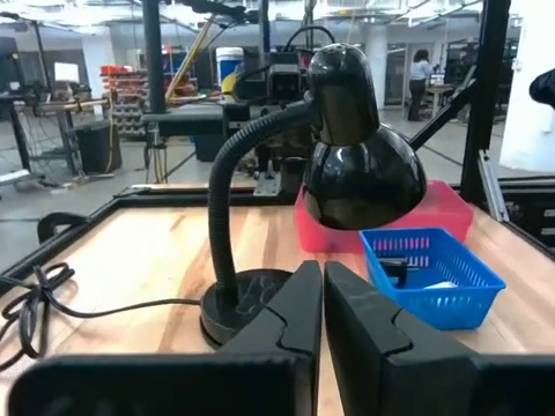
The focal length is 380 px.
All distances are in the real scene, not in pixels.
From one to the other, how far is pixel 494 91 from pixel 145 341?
0.786m

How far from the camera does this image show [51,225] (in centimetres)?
68.7

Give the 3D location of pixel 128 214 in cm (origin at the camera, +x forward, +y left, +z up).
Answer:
(76.5, 30.0, -1.3)

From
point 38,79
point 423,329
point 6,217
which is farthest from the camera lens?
point 38,79

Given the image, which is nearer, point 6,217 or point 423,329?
point 423,329

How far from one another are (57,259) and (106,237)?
0.088 metres

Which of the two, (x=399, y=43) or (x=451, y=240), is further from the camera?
(x=399, y=43)

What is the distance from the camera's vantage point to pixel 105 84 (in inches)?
157.20

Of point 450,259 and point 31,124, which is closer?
point 450,259

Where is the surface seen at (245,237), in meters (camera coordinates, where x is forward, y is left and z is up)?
(0.658, 0.055, -0.052)

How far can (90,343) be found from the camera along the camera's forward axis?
414mm

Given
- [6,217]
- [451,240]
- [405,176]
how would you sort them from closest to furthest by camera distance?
[405,176], [451,240], [6,217]

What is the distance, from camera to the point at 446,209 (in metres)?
0.597

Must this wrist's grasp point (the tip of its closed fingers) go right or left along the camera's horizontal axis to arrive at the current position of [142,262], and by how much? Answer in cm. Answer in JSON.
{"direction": "left", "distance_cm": 22.2}

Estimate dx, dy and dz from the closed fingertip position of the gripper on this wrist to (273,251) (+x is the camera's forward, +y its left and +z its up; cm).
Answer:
(50.3, 1.9, -5.1)

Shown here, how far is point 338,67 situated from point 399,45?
4166 millimetres

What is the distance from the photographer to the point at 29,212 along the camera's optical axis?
281.7cm

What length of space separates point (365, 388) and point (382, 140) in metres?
0.303

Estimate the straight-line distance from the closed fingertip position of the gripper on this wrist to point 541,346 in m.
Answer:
0.408

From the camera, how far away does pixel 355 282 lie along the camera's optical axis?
0.289 feet

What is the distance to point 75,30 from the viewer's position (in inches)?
153.78

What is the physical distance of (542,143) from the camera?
322.0 centimetres

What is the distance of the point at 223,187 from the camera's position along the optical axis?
1.214 ft

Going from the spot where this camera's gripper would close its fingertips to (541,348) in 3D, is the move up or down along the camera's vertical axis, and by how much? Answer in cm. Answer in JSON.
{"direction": "down", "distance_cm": 12.9}

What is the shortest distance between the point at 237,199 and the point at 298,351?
0.764 m

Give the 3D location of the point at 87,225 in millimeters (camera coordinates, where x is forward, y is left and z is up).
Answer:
(711, 357, -34)

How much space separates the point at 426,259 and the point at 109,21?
4.364 m
